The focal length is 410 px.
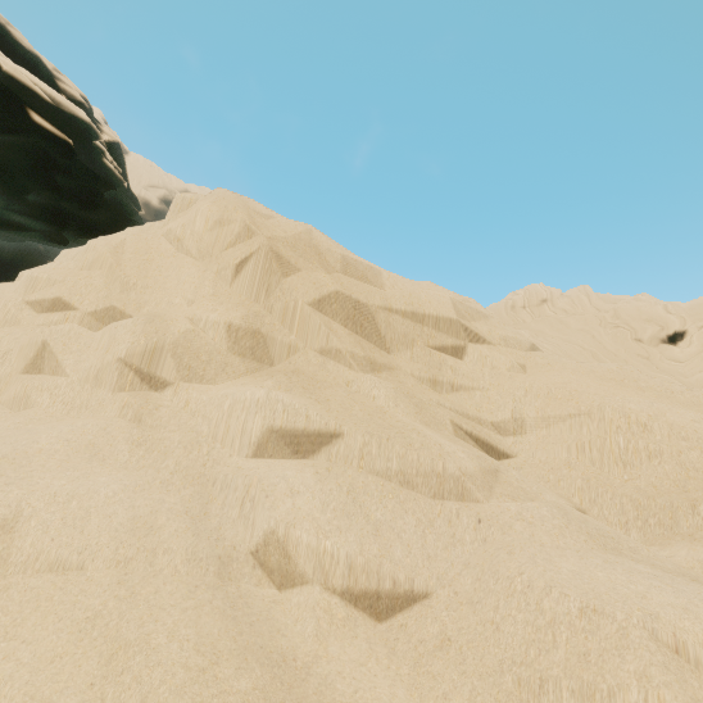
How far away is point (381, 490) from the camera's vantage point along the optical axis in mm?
1465

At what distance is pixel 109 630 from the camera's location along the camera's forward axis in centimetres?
98

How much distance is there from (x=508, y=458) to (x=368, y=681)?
138 centimetres

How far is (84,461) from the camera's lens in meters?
1.50

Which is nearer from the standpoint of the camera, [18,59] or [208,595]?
[208,595]

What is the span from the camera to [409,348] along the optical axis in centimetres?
254

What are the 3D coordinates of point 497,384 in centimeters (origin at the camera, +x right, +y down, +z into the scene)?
(85, 20, 246)

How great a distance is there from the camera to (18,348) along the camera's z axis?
2201 millimetres

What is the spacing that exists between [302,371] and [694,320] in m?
53.6

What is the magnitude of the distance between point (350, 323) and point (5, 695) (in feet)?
6.64

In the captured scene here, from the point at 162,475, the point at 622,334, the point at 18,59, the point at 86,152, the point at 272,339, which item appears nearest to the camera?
the point at 162,475

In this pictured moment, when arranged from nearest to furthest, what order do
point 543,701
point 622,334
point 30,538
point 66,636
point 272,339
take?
point 543,701 → point 66,636 → point 30,538 → point 272,339 → point 622,334

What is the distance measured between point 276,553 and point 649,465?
161 cm

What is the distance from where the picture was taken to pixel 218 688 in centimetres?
87

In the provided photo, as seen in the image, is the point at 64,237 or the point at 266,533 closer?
the point at 266,533

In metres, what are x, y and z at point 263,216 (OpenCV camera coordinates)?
(-0.68, -1.03, 3.14)

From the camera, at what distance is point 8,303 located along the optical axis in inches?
103

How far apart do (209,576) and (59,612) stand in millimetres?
379

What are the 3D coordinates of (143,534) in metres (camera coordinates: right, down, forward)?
(-0.66, 0.58, 1.25)

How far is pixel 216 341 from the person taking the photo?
7.19 feet

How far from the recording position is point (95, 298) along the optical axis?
262cm

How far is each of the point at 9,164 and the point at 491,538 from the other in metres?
14.1
